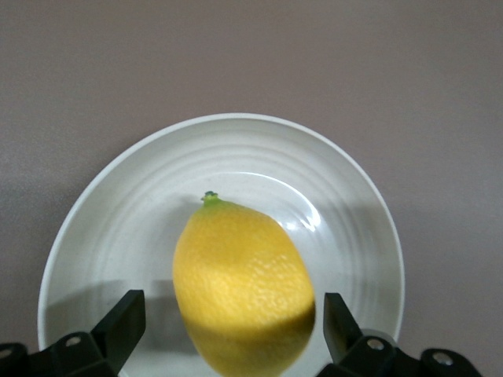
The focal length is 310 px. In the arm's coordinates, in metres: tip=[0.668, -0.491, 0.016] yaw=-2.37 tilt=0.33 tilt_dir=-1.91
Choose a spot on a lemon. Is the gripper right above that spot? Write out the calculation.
Lemon: pixel (244, 279)
Spot straight below the gripper: (234, 307)
Gap right in the picture ~ -0.007 m, ignoring height (the point only appears right of the landing spot because of the viewpoint)
Gap up in the picture ~ 0.026 m
Picture right, in the arm's axes = (cos(yaw), sin(yaw)) = (cos(-2.37), sin(-2.37)) = (-0.717, -0.697)
Picture up, in the arm's axes = (-sin(yaw), cos(yaw)) = (0.697, -0.717)
Move = gap right * picture right + gap up * picture up = -0.007 * (-0.717, -0.697) + 0.026 * (0.697, -0.717) = (0.023, -0.014) m
Goal = tip + move = (0.668, -0.491) + (0.023, -0.014) = (0.691, -0.505) m
Distance to move = sqrt(0.023**2 + (-0.014)**2) = 0.027 m
Lined up (within 0.02 m)? 0.027 >= 0.02, so no
